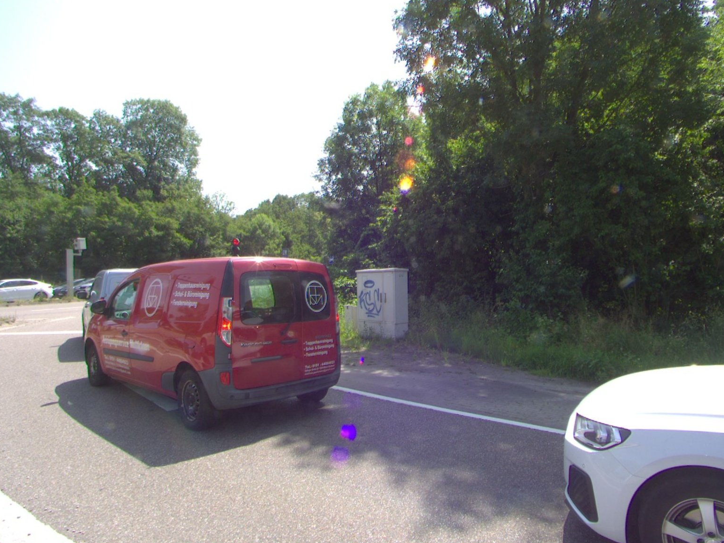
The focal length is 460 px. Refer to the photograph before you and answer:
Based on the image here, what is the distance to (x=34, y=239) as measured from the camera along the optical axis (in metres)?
49.4

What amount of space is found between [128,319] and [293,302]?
2418mm

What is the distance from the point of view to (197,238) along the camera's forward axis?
5518cm

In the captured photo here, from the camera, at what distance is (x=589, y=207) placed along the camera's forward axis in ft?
33.4

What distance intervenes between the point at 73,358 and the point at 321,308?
6857 millimetres

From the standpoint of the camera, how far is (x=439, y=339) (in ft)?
32.8

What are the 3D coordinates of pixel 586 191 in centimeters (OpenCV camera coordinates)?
(513, -175, 1047)

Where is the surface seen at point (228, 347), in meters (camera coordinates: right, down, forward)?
(-1.30, 0.72, 4.56)

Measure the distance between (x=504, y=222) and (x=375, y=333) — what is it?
5.55 meters

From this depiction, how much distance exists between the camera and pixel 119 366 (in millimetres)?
6211

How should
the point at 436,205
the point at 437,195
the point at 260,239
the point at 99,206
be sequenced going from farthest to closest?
the point at 260,239 → the point at 99,206 → the point at 437,195 → the point at 436,205

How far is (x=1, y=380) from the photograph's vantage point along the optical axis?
7.27 meters

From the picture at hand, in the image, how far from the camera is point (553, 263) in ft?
37.6

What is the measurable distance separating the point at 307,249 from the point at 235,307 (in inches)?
2875

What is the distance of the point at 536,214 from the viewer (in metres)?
11.4

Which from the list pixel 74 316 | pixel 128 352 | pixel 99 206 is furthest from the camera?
pixel 99 206

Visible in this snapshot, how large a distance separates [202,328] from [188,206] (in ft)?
194

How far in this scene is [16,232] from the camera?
4663 cm

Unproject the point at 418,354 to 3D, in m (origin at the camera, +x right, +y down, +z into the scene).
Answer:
(1.14, 1.61, 9.33)

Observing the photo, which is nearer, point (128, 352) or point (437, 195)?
point (128, 352)

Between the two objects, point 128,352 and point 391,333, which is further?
point 391,333

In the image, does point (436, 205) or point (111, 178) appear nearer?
point (436, 205)

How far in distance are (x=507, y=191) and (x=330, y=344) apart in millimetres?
10699
